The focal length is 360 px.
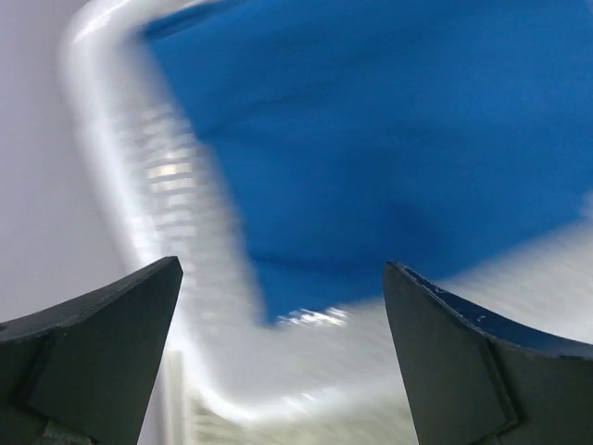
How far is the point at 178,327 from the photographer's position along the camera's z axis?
336 mm

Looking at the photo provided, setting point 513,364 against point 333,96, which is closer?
point 513,364

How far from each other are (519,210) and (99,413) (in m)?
0.255

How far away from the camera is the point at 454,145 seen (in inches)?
9.61

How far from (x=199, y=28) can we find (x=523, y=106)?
219mm

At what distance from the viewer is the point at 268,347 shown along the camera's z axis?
0.324 meters

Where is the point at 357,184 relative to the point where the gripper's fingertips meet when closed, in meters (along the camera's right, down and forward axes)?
(0.050, -0.046, 0.107)

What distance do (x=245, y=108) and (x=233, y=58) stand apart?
0.034 metres

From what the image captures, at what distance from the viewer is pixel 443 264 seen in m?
0.258

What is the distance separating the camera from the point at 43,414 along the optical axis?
0.070 meters

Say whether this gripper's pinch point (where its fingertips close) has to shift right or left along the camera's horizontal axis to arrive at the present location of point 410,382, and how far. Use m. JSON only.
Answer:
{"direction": "right", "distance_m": 0.042}

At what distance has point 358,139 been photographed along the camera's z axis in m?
0.252

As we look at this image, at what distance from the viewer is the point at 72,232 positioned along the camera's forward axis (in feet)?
0.812

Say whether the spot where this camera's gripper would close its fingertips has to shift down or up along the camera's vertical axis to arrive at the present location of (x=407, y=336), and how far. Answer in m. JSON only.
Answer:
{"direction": "down", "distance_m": 0.018}

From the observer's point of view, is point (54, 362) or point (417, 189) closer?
point (54, 362)

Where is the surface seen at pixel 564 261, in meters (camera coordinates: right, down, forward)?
(0.211, 0.029, 0.281)

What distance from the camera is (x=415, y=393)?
10.9 cm

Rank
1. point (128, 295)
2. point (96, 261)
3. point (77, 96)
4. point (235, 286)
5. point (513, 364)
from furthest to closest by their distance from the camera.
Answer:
point (235, 286) → point (96, 261) → point (77, 96) → point (128, 295) → point (513, 364)

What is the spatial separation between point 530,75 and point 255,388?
0.324 m

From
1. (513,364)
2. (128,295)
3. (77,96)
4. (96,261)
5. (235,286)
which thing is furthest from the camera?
(235,286)

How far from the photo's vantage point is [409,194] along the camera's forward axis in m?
0.253

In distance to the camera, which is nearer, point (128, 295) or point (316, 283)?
point (128, 295)

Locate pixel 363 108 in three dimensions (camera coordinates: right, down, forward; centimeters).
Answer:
(4.7, -8.0, 24.9)

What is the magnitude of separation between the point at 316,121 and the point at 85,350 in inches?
8.21

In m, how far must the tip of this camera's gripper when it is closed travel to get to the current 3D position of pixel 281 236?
0.115

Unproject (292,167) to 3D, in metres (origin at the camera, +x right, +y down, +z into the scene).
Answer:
(-0.002, -0.041, 0.260)

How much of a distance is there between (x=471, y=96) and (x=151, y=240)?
0.241 meters
